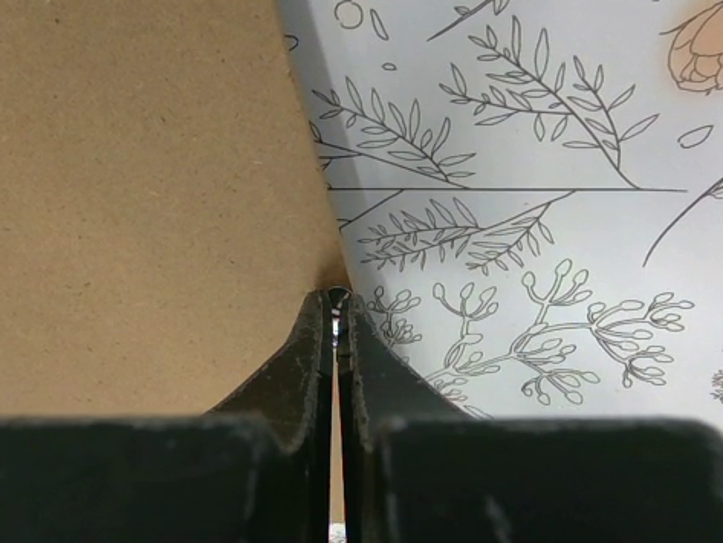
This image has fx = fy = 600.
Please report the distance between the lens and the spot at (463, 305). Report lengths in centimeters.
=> 16.6 centimeters
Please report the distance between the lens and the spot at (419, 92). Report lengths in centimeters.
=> 13.1 centimeters
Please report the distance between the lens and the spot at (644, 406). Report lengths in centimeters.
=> 18.1 centimeters
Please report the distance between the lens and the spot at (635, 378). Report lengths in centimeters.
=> 17.4 centimeters
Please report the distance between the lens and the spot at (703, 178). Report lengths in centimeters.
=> 13.5 centimeters
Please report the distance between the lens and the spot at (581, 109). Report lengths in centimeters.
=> 12.9 centimeters
